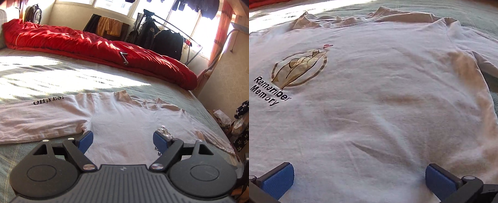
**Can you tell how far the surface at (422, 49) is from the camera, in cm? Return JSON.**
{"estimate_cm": 26.5}

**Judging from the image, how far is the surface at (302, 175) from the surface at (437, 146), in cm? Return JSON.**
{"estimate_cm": 11.0}

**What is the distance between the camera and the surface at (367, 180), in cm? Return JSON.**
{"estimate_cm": 14.0}

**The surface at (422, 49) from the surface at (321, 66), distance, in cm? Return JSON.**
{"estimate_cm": 13.5}

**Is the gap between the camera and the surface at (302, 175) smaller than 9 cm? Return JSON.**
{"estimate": false}

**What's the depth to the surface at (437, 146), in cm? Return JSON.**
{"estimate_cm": 15.6}

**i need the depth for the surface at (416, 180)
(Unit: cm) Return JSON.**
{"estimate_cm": 13.7}

